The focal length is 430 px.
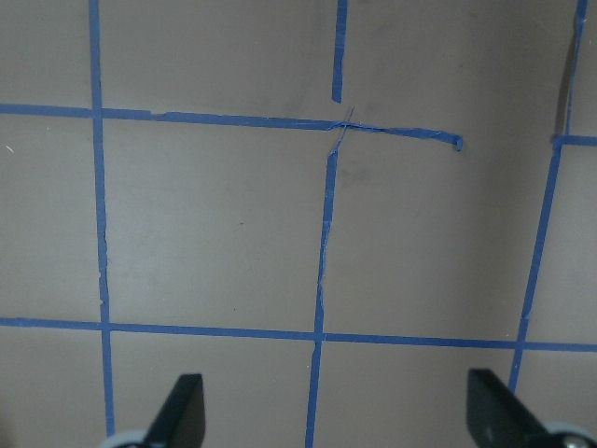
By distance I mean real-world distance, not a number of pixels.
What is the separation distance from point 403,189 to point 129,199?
11.58 inches

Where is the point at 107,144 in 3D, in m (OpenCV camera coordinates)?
(-0.200, -0.085, 0.450)

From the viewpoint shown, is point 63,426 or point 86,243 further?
point 63,426

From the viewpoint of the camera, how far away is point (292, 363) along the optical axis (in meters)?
0.511

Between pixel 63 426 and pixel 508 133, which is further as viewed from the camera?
pixel 63 426

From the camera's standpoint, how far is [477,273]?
48.8 centimetres

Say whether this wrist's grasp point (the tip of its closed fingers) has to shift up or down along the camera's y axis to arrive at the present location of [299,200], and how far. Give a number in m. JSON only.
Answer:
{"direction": "up", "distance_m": 0.085}

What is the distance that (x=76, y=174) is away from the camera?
457 millimetres

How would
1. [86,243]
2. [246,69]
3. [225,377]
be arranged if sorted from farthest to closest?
[225,377] > [86,243] > [246,69]

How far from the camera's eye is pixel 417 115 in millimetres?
447

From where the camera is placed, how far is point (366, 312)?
49.7 centimetres

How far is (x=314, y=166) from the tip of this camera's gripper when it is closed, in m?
0.321

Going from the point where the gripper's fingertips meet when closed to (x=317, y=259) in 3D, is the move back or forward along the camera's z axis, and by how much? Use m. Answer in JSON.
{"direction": "forward", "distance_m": 0.321}

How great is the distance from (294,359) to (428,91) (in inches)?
13.08

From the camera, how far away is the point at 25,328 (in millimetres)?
496

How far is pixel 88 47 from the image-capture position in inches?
16.87

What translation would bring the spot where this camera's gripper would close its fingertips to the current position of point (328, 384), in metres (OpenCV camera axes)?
(0.022, 0.132, 0.357)

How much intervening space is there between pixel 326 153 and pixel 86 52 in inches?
10.24

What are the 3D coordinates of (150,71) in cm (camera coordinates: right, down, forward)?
(-15.0, -15.5, 43.5)

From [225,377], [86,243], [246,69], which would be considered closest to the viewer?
[246,69]

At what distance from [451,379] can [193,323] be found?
312 millimetres

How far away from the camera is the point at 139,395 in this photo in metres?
0.518

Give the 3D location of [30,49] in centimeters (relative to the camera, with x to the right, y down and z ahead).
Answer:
(-26.8, -17.5, 42.8)

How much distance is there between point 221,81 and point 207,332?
0.278m

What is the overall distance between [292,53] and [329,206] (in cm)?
16.1

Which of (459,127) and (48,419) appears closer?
(459,127)

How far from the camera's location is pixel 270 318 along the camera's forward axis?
49.7cm
